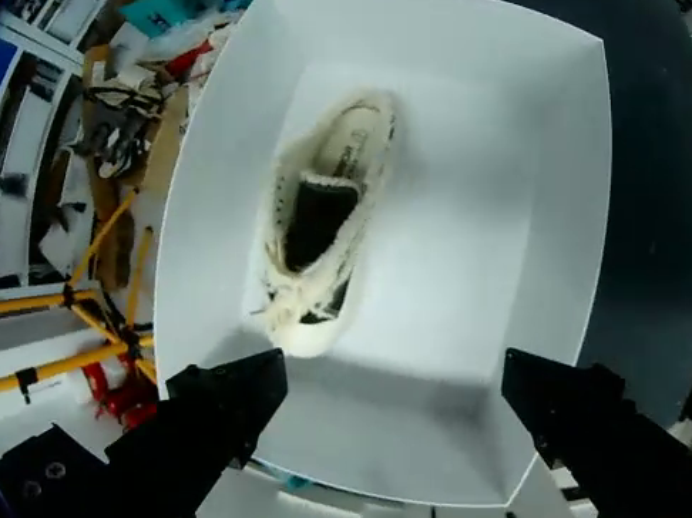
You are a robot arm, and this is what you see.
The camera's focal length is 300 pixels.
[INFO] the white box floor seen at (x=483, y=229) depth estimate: 27.5 cm
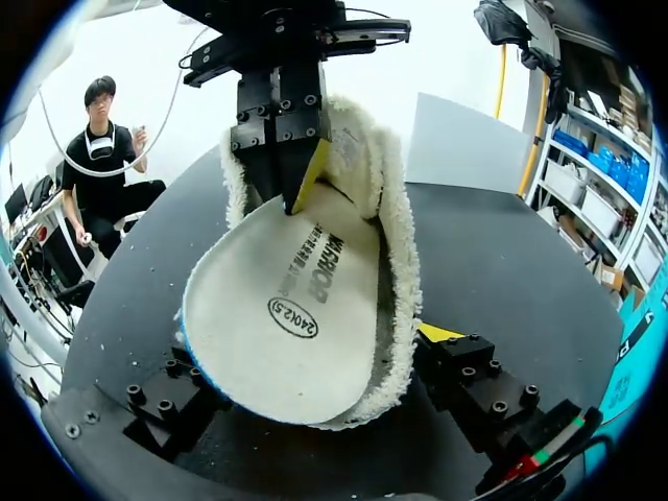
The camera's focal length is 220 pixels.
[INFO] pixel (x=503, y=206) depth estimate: 29.4 cm
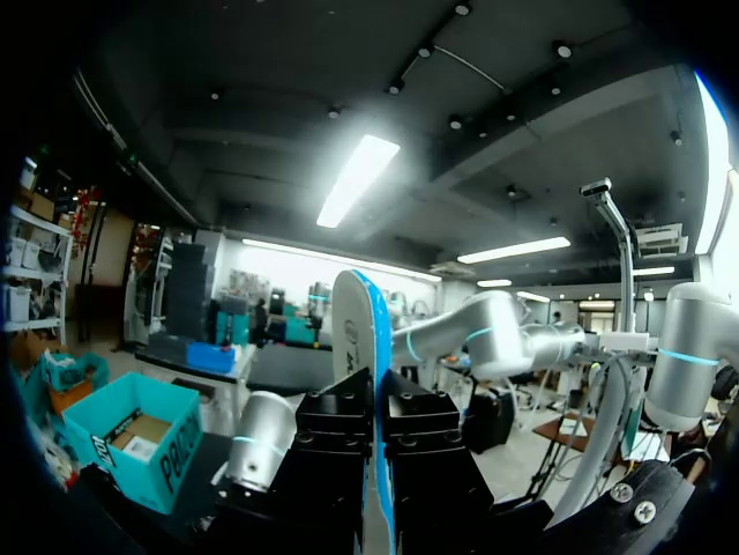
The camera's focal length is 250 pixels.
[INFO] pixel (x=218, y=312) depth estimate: 166.3 cm
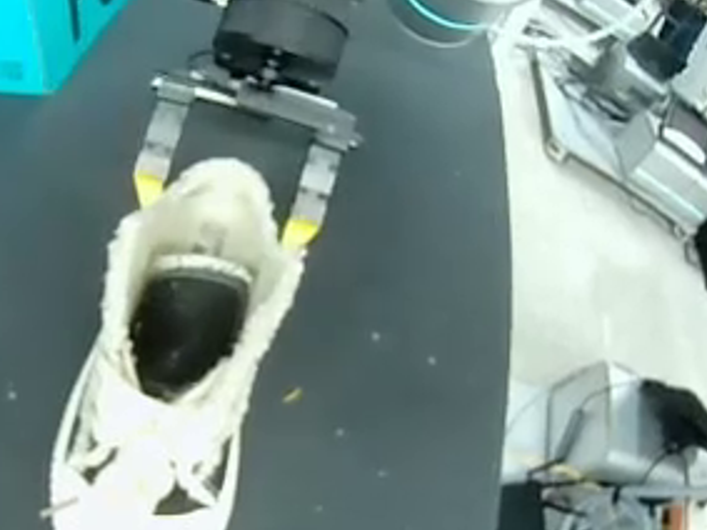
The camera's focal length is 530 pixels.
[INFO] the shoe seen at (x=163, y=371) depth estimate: 23.4 cm
